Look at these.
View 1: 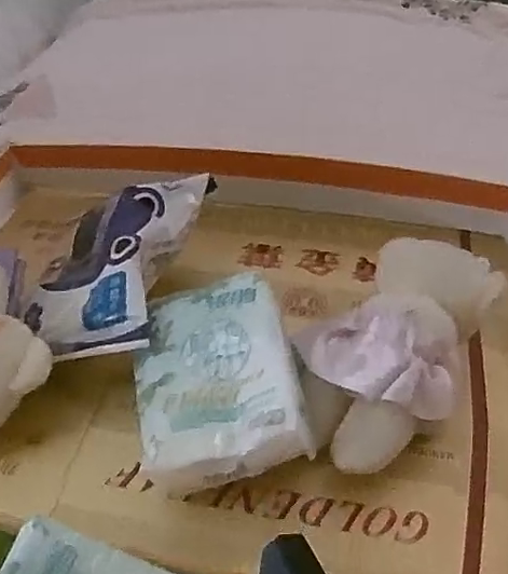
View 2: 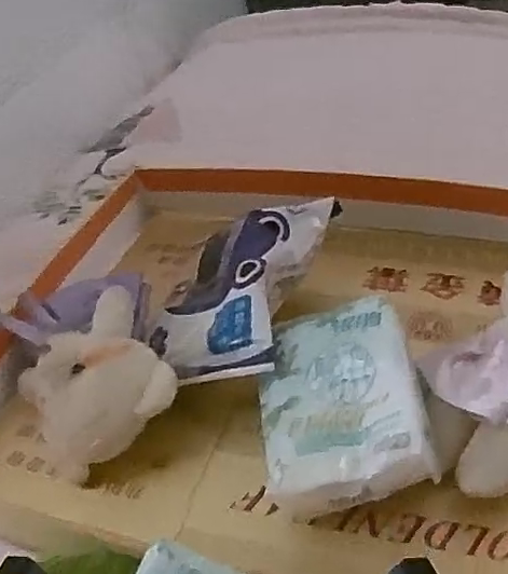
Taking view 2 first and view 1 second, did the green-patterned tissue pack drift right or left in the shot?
left
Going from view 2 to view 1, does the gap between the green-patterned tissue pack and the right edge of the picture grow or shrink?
grow
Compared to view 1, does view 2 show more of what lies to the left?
yes
